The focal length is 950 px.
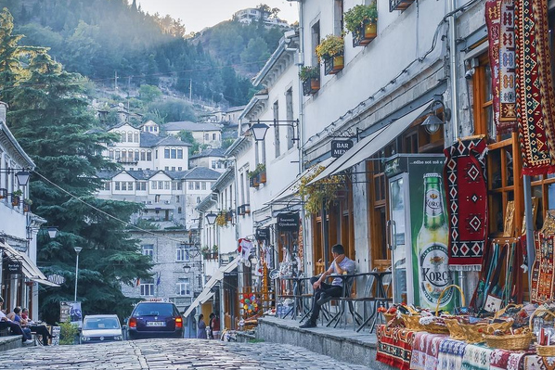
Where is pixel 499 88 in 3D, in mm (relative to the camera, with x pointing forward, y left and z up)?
(9787, -2294, 996)

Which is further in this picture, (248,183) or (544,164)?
(248,183)

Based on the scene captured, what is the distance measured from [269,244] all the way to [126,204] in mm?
18807

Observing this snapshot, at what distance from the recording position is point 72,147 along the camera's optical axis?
47.6 m

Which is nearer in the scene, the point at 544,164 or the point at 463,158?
the point at 544,164

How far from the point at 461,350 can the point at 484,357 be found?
0.60m

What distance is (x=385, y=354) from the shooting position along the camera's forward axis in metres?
11.0

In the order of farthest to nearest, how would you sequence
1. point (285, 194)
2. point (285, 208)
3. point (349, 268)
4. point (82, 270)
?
point (82, 270)
point (285, 208)
point (285, 194)
point (349, 268)

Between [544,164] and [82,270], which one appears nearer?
[544,164]

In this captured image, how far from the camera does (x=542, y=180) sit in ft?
31.8

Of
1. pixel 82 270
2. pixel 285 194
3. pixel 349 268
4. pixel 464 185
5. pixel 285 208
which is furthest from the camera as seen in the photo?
pixel 82 270

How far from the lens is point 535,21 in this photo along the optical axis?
352 inches

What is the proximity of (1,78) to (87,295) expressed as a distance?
47.2 ft

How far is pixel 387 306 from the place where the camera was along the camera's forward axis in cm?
1507

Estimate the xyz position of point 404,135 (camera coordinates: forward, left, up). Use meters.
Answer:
(15.25, -2.04, 0.79)

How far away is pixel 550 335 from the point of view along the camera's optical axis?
23.4 feet

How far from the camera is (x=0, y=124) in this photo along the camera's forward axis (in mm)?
28553

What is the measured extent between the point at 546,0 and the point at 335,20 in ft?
35.8

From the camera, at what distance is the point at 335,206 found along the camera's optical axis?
65.3 ft

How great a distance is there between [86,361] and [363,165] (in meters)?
6.34

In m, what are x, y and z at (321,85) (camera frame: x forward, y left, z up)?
(21.16, -0.99, 2.22)

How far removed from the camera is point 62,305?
43.8 meters

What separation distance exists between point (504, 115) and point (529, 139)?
83cm
